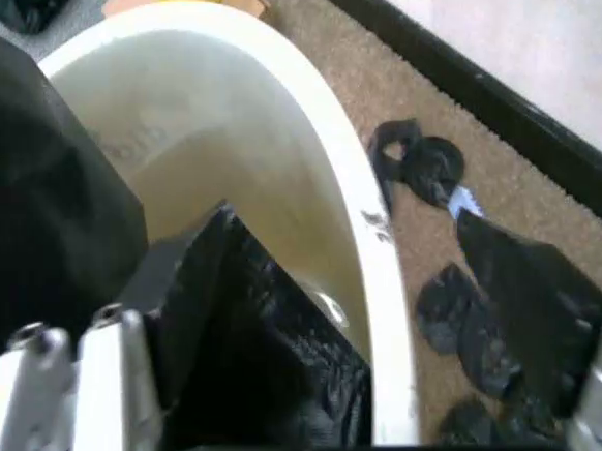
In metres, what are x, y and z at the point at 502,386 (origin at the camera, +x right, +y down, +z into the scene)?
(0.177, 0.106, 0.291)

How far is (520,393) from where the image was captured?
285mm

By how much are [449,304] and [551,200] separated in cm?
12.6

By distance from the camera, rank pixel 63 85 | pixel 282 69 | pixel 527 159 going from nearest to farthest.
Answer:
1. pixel 282 69
2. pixel 63 85
3. pixel 527 159

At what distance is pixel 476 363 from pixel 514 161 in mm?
162

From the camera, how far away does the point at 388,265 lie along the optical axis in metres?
0.088

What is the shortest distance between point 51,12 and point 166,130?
2.407 feet

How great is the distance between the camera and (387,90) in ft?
1.378

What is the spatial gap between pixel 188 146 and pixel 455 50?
0.290 m

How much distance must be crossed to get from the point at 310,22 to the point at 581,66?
0.345 meters

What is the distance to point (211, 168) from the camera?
21.6 centimetres

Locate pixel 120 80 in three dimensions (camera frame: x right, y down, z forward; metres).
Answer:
(-0.099, -0.060, 0.183)

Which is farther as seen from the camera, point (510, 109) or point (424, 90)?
point (424, 90)

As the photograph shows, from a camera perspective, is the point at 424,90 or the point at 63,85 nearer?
the point at 63,85

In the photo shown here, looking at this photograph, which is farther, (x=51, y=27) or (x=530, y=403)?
(x=51, y=27)

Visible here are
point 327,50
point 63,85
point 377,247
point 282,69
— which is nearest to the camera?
point 377,247

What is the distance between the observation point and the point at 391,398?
79mm

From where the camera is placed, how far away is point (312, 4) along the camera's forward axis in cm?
50.3

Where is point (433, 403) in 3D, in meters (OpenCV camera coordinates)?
(0.124, 0.124, 0.310)

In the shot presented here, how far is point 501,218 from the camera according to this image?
0.335 m

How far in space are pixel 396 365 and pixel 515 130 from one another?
0.334m

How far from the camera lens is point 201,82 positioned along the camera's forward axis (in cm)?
17.1

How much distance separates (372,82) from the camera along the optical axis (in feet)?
1.414
